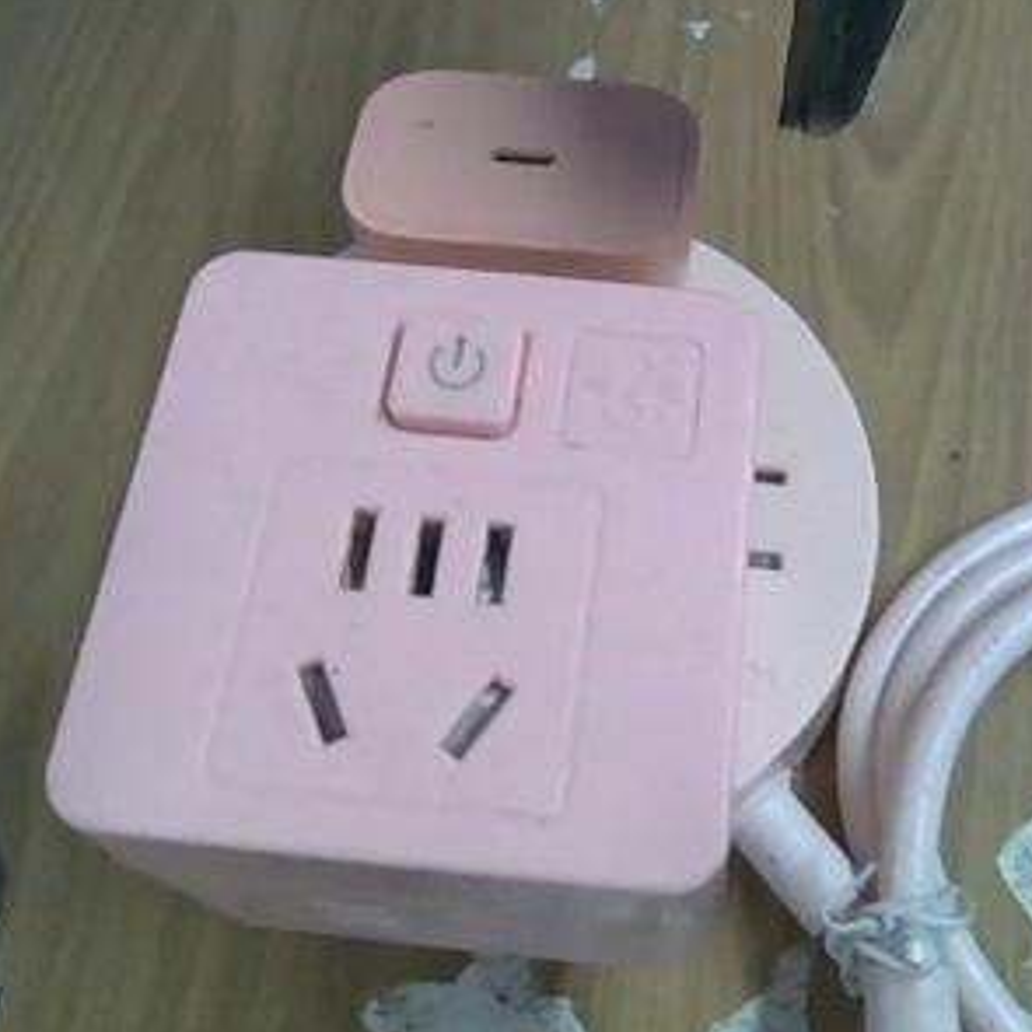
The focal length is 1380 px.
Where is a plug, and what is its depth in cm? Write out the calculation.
Location: (407, 676)
Endpoints: (102, 576), (739, 634)
Span in pixels = √((739 − 102)² + (634 − 576)²) = 640 px
Physical span ≈ 5.8 cm
Depth = focal length × physical span ÷ span in pixels = 1380 × 5.8 ÷ 640 = 12.5 cm
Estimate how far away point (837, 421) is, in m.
0.197
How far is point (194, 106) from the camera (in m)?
0.263
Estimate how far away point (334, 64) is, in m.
0.268
